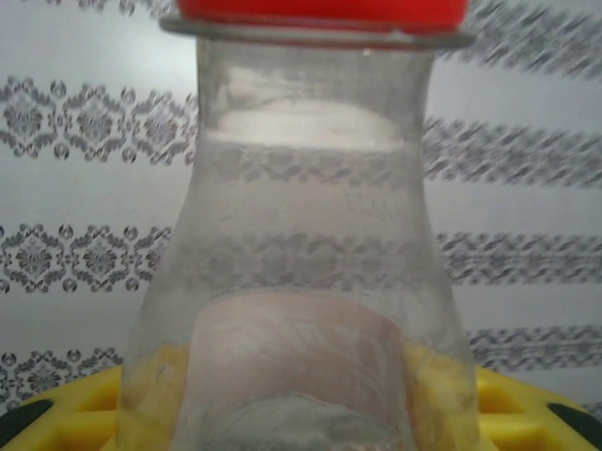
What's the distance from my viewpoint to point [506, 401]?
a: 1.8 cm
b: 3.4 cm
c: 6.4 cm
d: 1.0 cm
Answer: c
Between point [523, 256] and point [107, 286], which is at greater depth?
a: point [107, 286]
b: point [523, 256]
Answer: b
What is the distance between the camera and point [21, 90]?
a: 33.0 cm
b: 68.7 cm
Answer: a
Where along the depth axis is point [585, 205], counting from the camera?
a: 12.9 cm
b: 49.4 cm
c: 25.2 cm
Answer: b
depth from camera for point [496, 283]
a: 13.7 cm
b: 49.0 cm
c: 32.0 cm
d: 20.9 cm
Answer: b
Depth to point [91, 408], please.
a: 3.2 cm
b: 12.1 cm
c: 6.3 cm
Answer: c
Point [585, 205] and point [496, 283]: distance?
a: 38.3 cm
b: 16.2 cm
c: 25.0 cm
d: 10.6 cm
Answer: b
